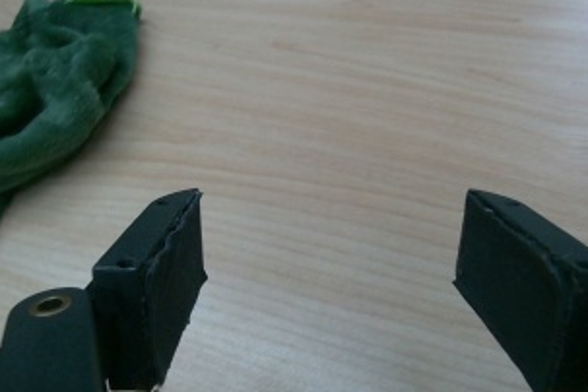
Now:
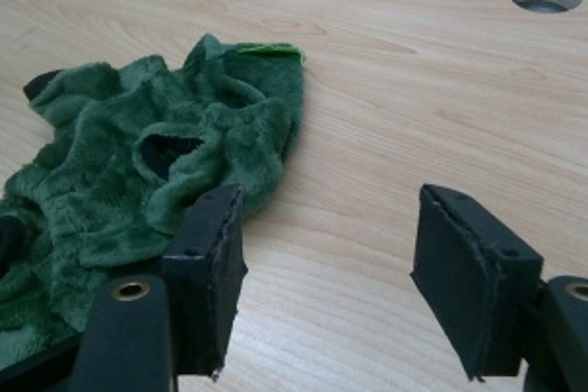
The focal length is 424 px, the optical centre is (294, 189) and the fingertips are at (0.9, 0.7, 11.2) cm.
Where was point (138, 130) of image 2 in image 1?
out of view
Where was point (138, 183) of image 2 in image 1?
out of view
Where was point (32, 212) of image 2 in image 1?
out of view
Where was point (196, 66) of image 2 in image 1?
[27, 28]
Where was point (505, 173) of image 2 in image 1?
[333, 87]
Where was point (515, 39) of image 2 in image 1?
out of view
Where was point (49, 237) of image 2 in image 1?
out of view
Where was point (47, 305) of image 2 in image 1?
out of view
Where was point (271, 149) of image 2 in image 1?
[83, 77]
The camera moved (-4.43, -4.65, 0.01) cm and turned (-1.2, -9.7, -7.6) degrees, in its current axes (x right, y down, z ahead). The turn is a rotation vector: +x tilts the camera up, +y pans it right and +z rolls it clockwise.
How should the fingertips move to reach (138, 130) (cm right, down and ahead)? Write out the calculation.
In image 1: out of view, so can't triangulate
Estimated depth ≈ 25.6 cm
Right of the camera = (x - centre x) * depth / focal length = (138 - 294) * 25.6 / 424 = -9.4 cm
Down from the camera = (y - centre y) * depth / focal length = (130 - 189) * 25.6 / 424 = -3.6 cm
From the fingertips = (right, down, depth) - fingertips = (-9.4, -3.6, 25.6) - (0.9, 0.7, 11.2) = (-10.3, -4.3, 14.4) cm
Would closing now pinch that exact spot? no
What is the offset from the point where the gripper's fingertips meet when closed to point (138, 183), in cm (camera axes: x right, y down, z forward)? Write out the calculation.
In image 1: out of view, so can't triangulate
Estimated depth ≈ 22.2 cm
Right of the camera = (x - centre x) * depth / focal length = (138 - 294) * 22.2 / 424 = -8.2 cm
Down from the camera = (y - centre y) * depth / focal length = (183 - 189) * 22.2 / 424 = -0.3 cm
From the fingertips = (right, down, depth) - fingertips = (-8.2, -0.3, 22.2) - (0.9, 0.7, 11.2) = (-9.1, -1.0, 11.0) cm
Would closing now pinch that exact spot? no
